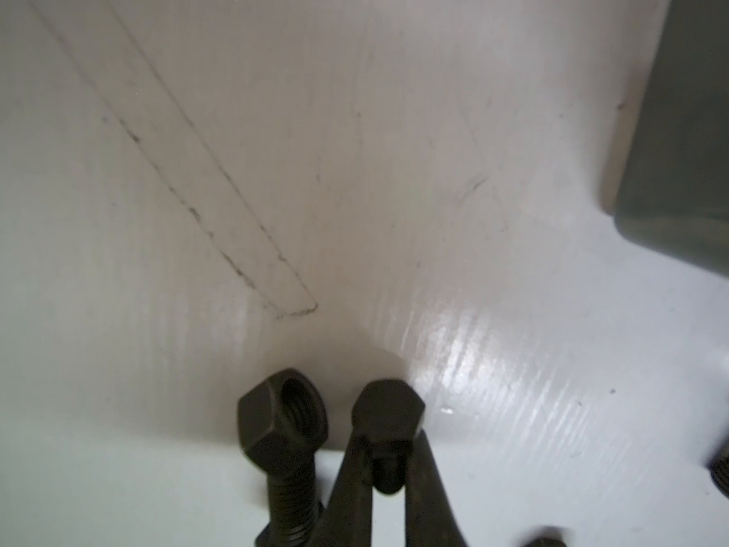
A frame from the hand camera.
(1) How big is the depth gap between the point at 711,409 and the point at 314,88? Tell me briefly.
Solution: By about 31mm.
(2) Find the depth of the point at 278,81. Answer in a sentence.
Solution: The depth is 64mm.
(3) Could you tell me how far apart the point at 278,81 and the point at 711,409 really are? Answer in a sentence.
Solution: That's roughly 163mm.
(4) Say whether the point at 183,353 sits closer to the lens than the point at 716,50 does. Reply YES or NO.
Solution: NO.
